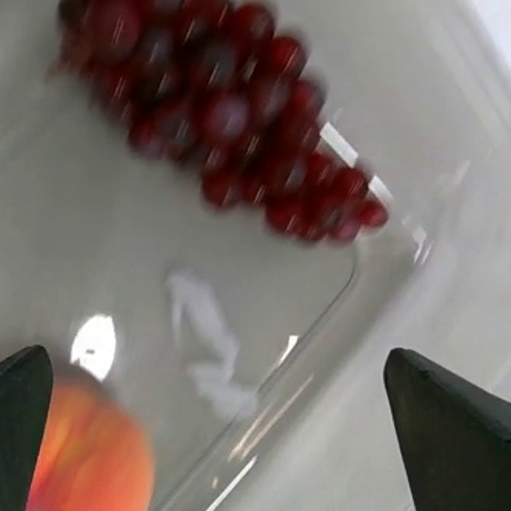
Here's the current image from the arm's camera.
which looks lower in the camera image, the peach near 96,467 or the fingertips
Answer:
The peach near 96,467.
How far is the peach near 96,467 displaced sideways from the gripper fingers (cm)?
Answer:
Left: 5.3 cm.
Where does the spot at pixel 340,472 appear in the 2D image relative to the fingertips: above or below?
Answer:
Below.
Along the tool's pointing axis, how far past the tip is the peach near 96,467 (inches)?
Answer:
0.8 in.
